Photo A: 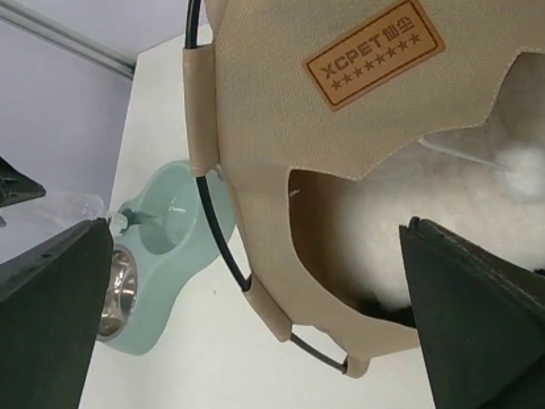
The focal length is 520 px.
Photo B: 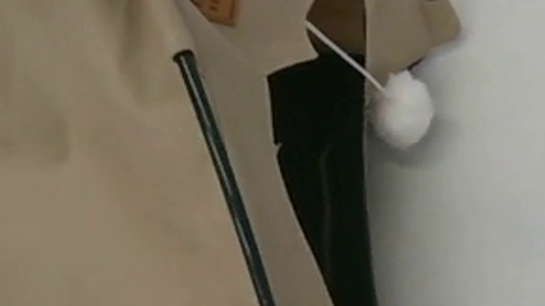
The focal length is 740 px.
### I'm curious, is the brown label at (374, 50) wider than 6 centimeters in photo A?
no

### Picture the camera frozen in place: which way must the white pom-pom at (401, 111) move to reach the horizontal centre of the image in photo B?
left

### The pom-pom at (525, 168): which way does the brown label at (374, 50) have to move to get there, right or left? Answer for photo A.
right

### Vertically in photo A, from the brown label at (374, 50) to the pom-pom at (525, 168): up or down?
down

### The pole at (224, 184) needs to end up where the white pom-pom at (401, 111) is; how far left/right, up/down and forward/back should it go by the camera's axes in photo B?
7.7 centimeters to the right, 6.0 centimeters up and 18.9 centimeters forward

